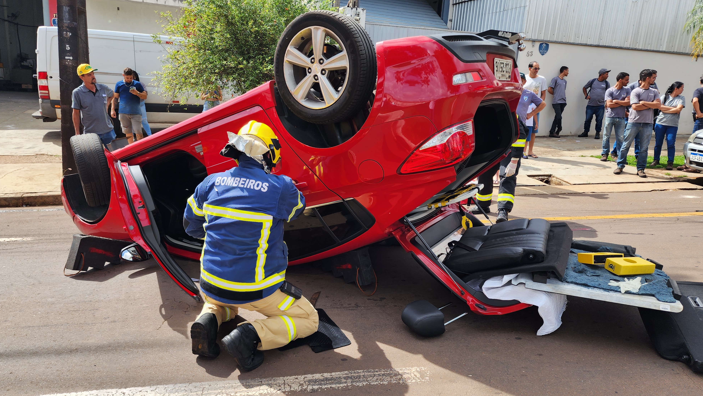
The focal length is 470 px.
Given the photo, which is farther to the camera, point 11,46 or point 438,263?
point 11,46

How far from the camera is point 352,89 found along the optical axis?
296 cm

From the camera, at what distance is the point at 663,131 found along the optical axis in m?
9.58

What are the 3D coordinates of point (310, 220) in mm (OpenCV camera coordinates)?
(-306, 169, 3554)

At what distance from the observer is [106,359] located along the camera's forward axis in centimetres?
288

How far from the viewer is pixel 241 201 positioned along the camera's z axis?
8.90 feet

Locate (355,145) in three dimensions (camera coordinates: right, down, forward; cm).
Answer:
(2, -35, 311)

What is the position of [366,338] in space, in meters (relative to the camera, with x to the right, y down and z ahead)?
(0.10, 0.93, 3.11)

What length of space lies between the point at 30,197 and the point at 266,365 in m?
5.57

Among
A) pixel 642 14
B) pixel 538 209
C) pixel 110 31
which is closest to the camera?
pixel 538 209

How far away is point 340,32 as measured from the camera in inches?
117

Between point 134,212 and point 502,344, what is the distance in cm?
280

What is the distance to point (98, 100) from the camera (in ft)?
23.1

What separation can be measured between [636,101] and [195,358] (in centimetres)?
935

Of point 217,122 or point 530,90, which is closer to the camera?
point 217,122

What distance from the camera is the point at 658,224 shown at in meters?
5.94

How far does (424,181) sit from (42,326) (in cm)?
279

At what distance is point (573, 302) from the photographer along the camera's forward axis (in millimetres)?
3624

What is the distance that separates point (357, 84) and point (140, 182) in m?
1.97

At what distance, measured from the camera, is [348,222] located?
11.2ft

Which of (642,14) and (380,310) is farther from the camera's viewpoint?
(642,14)

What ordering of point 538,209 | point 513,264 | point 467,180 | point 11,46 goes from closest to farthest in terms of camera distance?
point 513,264 < point 467,180 < point 538,209 < point 11,46

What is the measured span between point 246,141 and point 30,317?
2.14m
